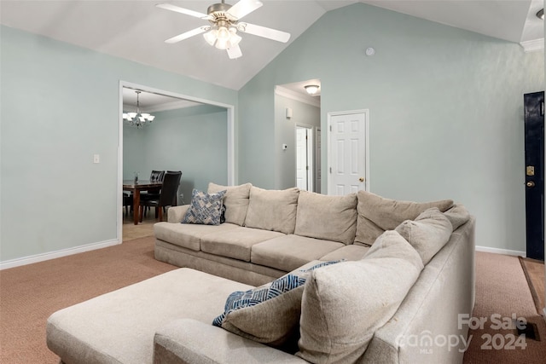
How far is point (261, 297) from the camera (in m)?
1.024
